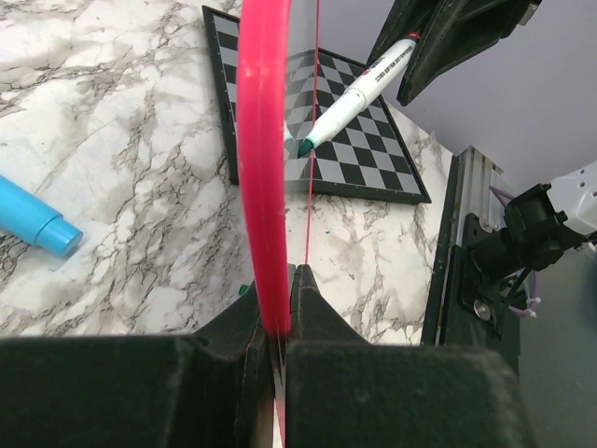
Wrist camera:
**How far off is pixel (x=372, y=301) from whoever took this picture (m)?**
Around 0.424 m.

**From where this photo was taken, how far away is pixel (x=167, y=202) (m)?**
Around 0.362 m.

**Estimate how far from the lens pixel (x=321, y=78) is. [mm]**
Around 588 mm.

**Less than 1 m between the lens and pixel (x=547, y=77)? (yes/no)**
Yes.

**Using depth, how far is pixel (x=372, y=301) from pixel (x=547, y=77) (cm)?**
Around 53.1 cm.

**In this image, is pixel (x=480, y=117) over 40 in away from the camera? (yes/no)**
No.

